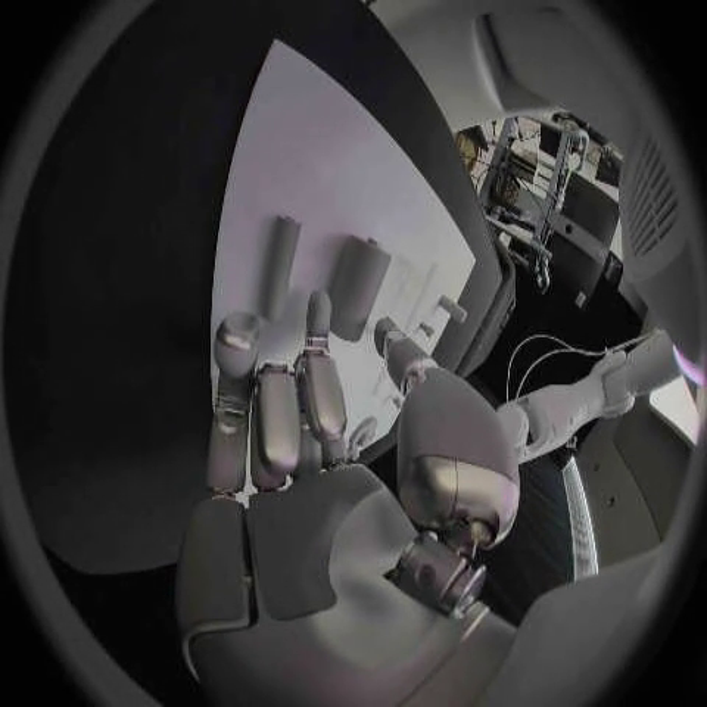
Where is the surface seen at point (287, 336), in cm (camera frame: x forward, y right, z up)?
(14.9, -4.6, 1.0)

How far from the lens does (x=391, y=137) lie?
0.110 m

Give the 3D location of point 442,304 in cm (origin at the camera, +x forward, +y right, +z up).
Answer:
(26.6, 13.8, 5.6)

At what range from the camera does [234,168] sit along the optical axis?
0.245 feet

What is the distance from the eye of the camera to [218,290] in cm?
10.1

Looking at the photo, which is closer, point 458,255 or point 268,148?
point 268,148

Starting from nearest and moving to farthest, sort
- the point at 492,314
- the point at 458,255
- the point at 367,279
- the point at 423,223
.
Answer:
the point at 367,279
the point at 423,223
the point at 458,255
the point at 492,314

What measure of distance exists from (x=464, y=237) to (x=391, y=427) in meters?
0.380

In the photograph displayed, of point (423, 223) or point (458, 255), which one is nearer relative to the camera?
point (423, 223)

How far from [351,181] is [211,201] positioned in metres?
0.087

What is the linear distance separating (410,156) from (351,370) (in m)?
0.180

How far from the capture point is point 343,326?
0.145 metres

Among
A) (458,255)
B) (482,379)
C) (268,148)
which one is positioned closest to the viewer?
(268,148)

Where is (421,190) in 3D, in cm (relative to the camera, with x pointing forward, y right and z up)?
(15.1, 6.8, 11.8)

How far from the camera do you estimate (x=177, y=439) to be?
0.423ft

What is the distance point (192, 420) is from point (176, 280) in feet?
0.318

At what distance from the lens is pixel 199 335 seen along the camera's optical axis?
0.108m

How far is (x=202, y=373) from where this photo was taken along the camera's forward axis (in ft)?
0.399

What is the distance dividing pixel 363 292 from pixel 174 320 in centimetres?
12.5

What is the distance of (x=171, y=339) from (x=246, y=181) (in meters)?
0.090

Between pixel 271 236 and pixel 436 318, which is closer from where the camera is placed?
pixel 271 236

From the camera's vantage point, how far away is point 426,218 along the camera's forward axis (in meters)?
0.172

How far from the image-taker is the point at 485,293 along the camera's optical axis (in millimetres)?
468
